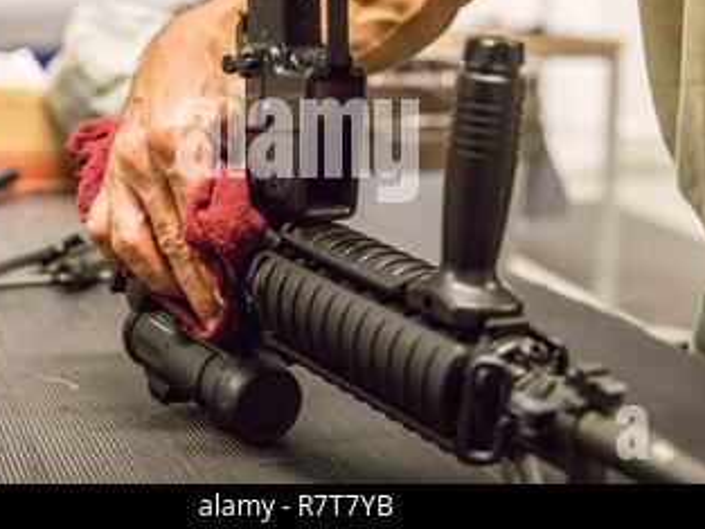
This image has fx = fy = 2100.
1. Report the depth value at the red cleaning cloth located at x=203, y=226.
0.889 metres
